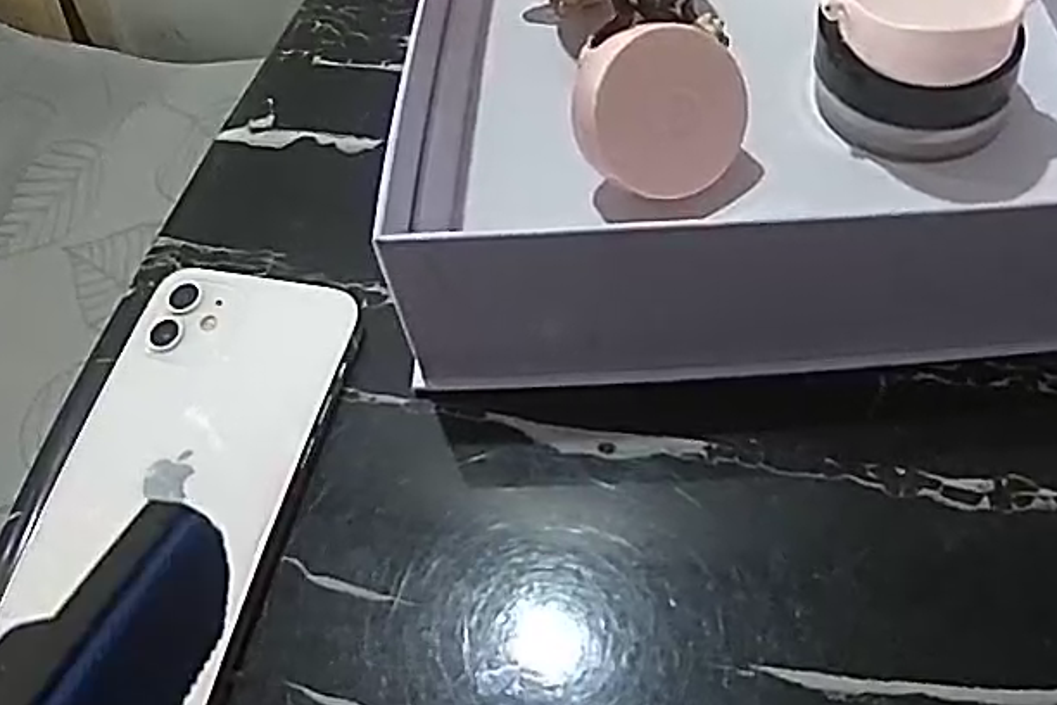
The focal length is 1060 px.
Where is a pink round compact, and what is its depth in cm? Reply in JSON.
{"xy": [655, 90], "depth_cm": 30.3}
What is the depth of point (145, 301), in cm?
31.0
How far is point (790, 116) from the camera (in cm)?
34.8
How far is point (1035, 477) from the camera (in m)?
0.255
